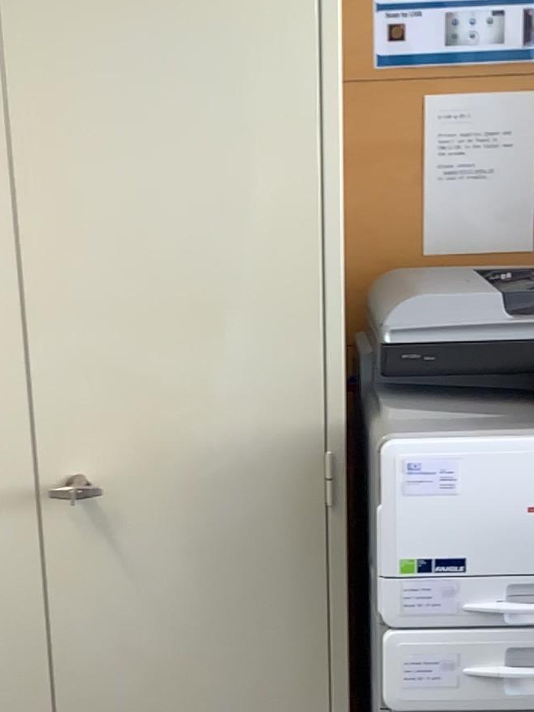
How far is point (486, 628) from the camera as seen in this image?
6.56ft

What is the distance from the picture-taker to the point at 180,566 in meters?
2.11

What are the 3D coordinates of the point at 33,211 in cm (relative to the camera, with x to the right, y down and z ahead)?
(-35, -22, 199)

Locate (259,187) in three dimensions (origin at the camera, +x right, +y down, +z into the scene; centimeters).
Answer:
(-1, -26, 199)

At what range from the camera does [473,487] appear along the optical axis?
6.39 feet

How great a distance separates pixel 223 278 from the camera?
202cm

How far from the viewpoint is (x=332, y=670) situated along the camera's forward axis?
2418mm

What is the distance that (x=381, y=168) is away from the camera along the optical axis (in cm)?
249

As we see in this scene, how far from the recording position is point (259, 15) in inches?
76.5

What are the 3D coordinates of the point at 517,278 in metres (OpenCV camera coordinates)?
(0.43, -0.13, 2.27)

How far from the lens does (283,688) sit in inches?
84.4

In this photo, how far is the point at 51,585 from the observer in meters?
2.11
